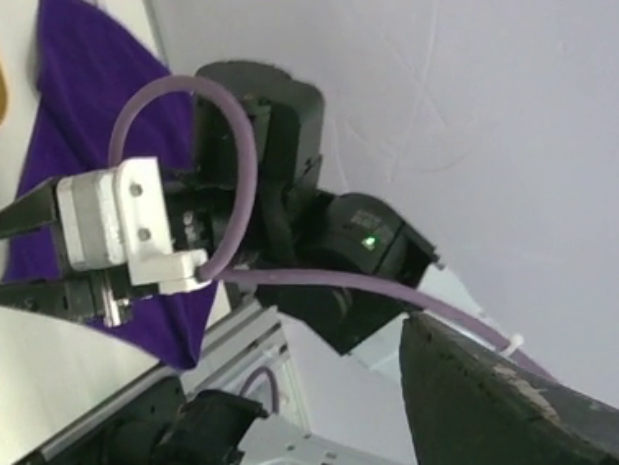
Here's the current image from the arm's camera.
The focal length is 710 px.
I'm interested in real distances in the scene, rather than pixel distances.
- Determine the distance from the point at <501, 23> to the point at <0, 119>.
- Close to 17.7 in.
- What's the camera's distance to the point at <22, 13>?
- I'd say 22.8 in.
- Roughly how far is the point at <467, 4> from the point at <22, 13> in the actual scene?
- Estimated: 15.8 in.
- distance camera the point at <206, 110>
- Maybe 14.5 in.
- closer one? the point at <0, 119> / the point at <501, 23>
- The point at <0, 119> is the nearer one.
